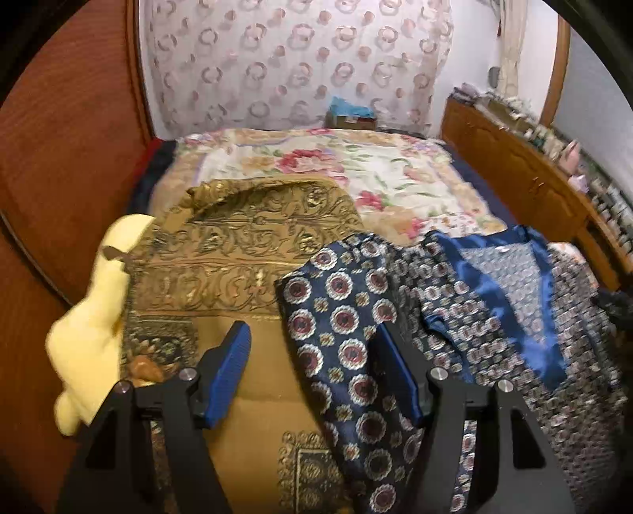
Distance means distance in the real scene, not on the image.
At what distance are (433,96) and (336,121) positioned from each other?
3.074 ft

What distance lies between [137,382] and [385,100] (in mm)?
2050

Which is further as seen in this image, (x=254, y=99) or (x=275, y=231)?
(x=254, y=99)

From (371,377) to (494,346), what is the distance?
154 mm

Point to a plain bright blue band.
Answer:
(503, 293)

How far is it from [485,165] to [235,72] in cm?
190.0

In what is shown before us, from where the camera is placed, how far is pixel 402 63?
4.173ft

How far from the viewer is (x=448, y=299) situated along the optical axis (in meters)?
0.196

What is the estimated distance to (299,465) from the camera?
0.083 metres

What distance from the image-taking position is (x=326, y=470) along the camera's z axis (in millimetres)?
81

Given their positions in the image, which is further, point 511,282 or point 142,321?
point 511,282

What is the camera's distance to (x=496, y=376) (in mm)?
151

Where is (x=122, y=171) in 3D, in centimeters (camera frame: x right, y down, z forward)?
(-63.7, -30.3, 57.9)

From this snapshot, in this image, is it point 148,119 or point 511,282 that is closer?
point 511,282

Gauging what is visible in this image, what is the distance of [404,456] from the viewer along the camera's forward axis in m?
0.080

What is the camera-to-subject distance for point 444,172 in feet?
3.081

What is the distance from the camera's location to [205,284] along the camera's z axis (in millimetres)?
141

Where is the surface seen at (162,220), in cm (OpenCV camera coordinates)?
(-12.5, -3.4, 17.1)
